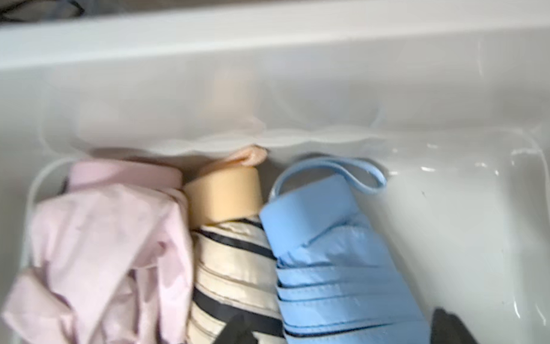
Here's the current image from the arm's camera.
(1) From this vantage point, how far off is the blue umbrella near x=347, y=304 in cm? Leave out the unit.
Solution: 18.4
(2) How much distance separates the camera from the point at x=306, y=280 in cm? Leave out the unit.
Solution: 19.0
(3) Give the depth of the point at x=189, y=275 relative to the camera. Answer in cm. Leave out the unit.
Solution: 20.0
